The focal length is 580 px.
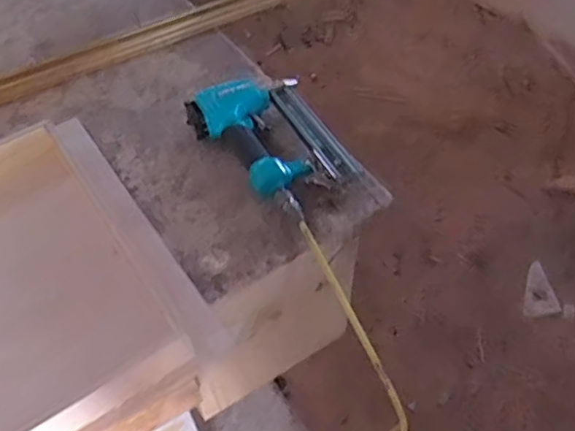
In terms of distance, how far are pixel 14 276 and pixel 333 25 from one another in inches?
65.77

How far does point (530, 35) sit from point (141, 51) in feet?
4.800

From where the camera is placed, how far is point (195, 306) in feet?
2.168

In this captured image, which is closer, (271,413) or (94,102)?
(94,102)

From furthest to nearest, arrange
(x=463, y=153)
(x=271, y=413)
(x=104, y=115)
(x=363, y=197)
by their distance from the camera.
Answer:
1. (x=463, y=153)
2. (x=271, y=413)
3. (x=104, y=115)
4. (x=363, y=197)

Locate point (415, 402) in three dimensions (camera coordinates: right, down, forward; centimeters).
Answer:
(30.9, 45.2, 144.0)

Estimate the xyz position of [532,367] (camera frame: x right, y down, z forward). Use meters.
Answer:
(0.614, 0.380, 1.506)

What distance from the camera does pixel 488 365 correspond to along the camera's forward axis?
1.506 meters

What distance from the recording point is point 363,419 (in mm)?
1371

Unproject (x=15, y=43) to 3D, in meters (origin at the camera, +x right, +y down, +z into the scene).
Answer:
(-0.466, -0.295, 0.978)

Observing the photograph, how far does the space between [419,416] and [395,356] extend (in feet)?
0.496

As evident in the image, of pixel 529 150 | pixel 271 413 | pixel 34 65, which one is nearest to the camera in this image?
pixel 34 65

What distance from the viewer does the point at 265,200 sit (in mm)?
752

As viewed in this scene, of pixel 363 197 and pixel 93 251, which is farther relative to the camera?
pixel 363 197

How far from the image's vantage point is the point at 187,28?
0.970 m

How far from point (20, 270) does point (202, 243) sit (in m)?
0.228

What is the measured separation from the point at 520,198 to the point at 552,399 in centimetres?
57.0

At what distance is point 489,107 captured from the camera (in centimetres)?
202.6

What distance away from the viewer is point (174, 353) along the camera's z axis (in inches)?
24.24

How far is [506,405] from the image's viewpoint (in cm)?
145.6

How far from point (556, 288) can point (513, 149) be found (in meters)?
0.553

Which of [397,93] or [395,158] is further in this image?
[397,93]

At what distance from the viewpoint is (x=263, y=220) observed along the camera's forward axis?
0.740 meters
